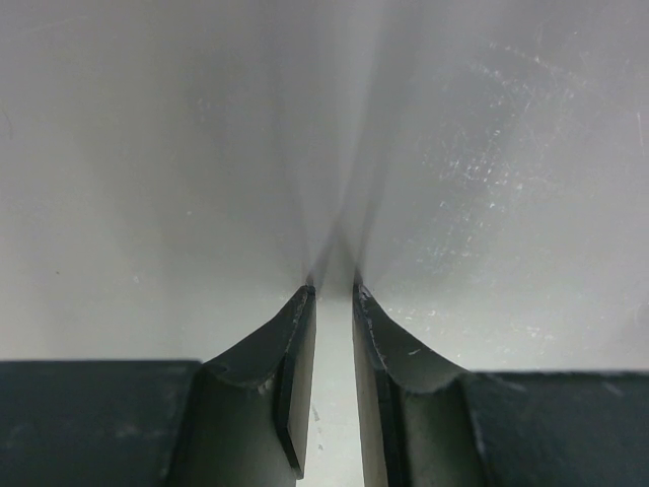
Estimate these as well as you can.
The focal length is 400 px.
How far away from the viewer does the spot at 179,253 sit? About 0.144 m.
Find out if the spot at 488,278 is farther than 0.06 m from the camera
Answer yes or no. Yes.
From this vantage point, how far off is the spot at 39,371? About 0.034 m.
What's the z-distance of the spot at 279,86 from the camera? About 0.109 m.
